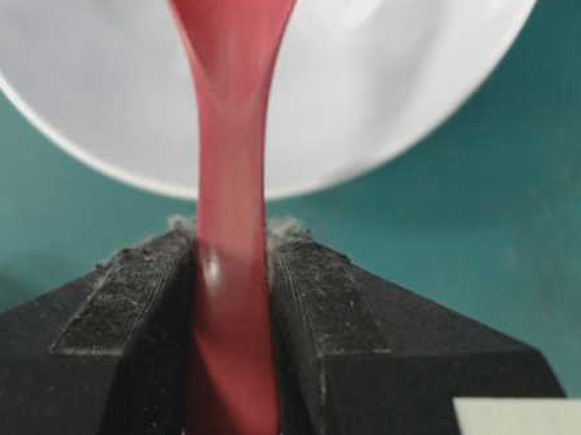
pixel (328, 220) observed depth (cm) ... 27.0
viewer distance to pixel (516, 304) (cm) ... 26.2
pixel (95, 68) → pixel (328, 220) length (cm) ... 8.6
